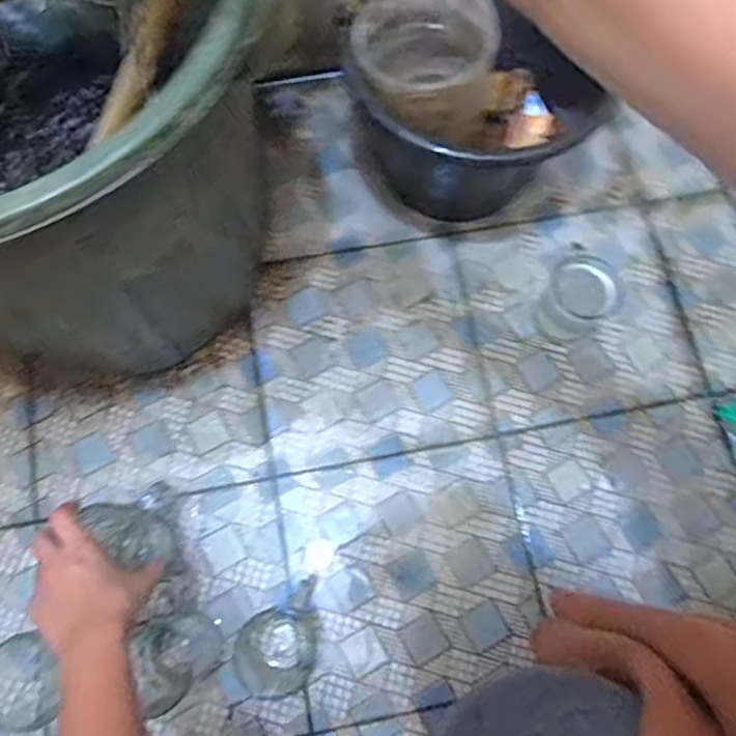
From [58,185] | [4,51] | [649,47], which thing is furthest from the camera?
[4,51]

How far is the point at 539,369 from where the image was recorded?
71.1cm

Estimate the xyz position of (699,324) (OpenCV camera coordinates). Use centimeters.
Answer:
(38.7, -5.0, 73.5)

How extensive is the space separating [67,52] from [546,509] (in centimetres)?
64.7

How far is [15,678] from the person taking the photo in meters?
0.629

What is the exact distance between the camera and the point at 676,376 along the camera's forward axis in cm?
70.9

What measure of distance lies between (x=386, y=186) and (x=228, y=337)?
0.265 m

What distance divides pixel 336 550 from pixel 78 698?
29.3 cm

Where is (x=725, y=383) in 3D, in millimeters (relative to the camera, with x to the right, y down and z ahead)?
(406, 17, 715)

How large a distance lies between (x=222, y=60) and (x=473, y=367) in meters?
0.447

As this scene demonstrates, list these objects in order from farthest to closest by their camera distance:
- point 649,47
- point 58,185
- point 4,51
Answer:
point 4,51
point 58,185
point 649,47

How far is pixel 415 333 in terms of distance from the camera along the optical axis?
0.721 m

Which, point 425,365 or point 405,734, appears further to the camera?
point 425,365

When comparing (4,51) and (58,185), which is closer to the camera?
(58,185)

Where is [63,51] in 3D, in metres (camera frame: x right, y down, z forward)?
(-0.280, -0.291, 0.579)

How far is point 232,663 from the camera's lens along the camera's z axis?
616mm

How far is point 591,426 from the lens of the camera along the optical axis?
2.258 feet

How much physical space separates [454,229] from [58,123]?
43.1 cm

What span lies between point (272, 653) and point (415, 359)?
340 mm

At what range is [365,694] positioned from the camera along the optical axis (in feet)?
2.022

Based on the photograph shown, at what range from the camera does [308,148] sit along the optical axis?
77.6 centimetres

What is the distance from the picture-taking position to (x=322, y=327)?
0.718 m

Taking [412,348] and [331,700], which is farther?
[412,348]
